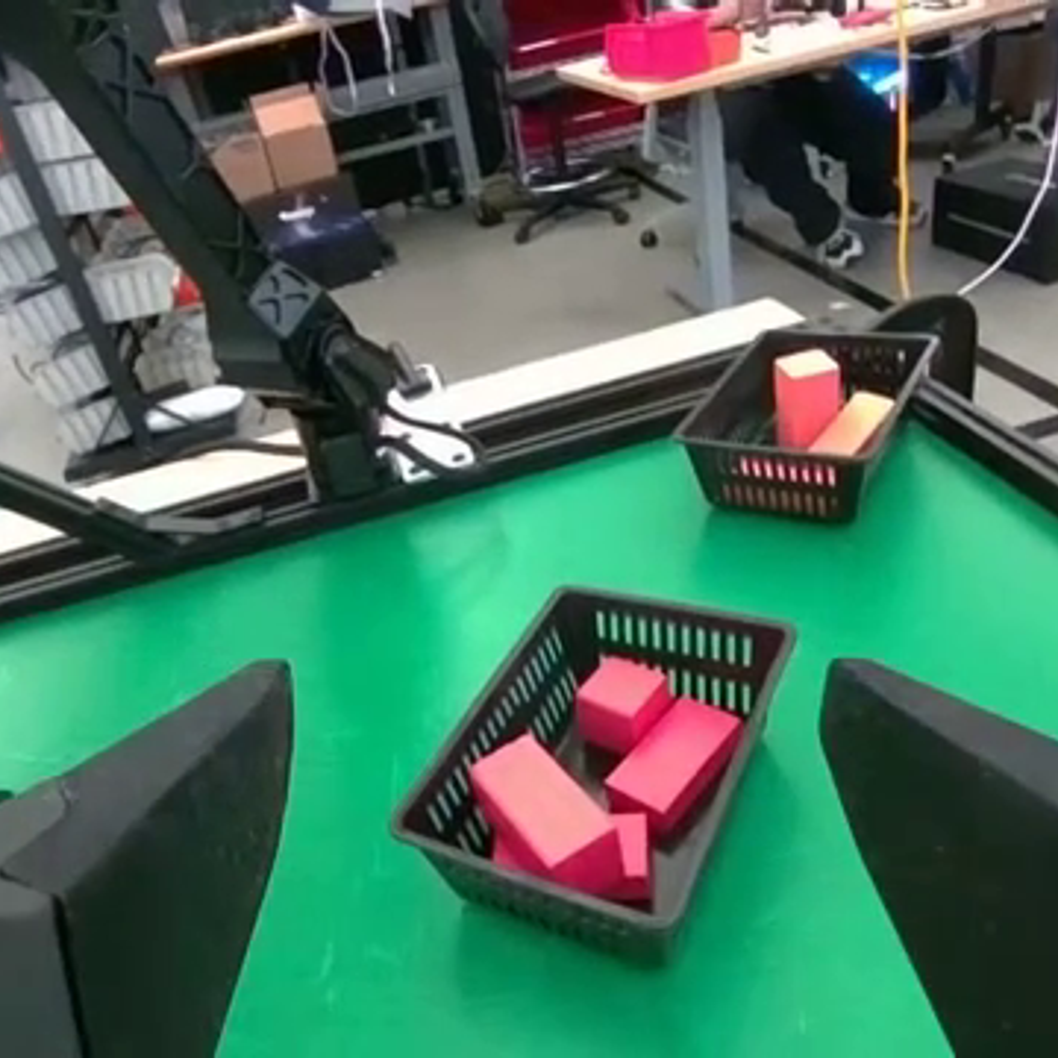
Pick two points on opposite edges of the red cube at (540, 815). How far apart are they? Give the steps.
Actual size ≈ 6.5 cm
Opposite edges: (484, 759), (609, 884)
Apparent size = sqrt((609 - 484)^2 + (884 - 759)^2) = 177 px
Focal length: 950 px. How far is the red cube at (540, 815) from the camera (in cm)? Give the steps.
Depth = focal length * actual size / apparent size = 950 * 6.5 / 177 = 34.9 cm
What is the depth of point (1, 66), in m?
2.272
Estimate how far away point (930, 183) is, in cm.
331.4
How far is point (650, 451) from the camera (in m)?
0.644
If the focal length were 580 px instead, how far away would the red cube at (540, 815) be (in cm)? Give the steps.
Depth = focal length * actual size / apparent size = 580 * 6.5 / 177 = 21.3 cm
